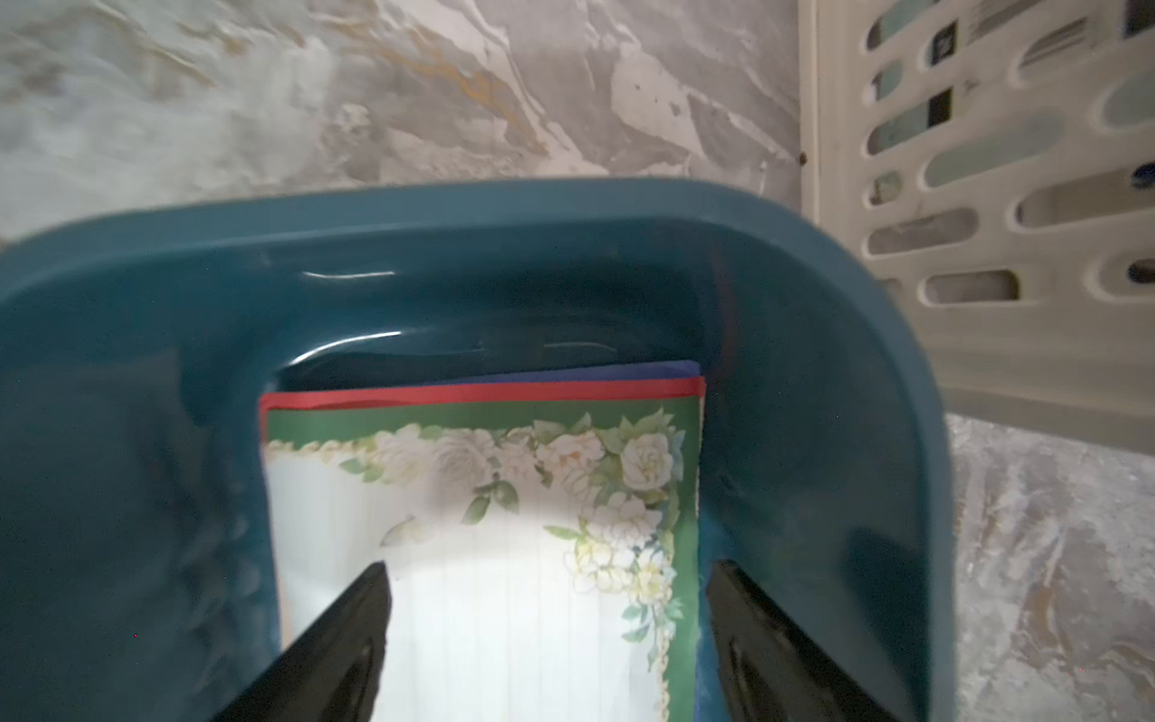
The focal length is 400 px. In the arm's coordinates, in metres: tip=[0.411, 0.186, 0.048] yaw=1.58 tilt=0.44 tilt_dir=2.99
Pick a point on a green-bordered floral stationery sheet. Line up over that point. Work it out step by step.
Green-bordered floral stationery sheet: pixel (523, 509)
Going straight down, the gripper lands at: (552, 548)
Error right in the image ~ -0.008 m
Error up in the image ~ 0.011 m
Image right, in the arm's axes = (cos(yaw), sin(yaw)) = (cos(1.58), sin(1.58)) = (-0.009, 1.000)
Image up, in the arm's axes = (-sin(yaw), cos(yaw)) = (-1.000, -0.009)
Move = error right * image right + error up * image up = -0.008 * (-0.009, 1.000) + 0.011 * (-1.000, -0.009) = (-0.011, -0.008) m
Target = tip + move = (0.411, 0.186) + (-0.011, -0.008) = (0.400, 0.178) m
Length of the move = sqrt((-0.011)**2 + (-0.008)**2) = 0.014 m
Lined up already (within 0.02 m)? 0.014 < 0.02, so yes
